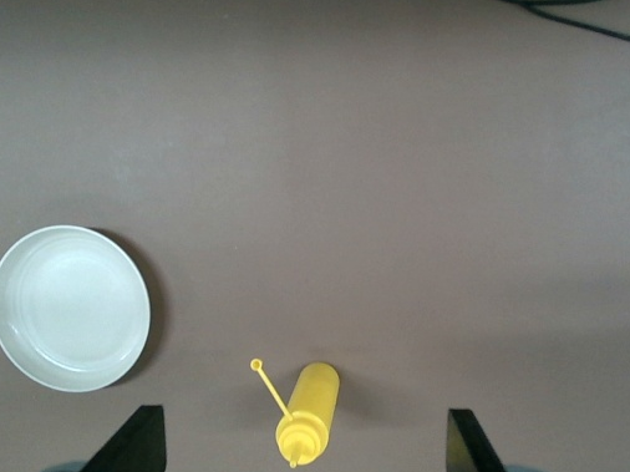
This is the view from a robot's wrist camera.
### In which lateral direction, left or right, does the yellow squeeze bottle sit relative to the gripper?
left

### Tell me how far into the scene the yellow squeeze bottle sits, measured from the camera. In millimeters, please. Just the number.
417

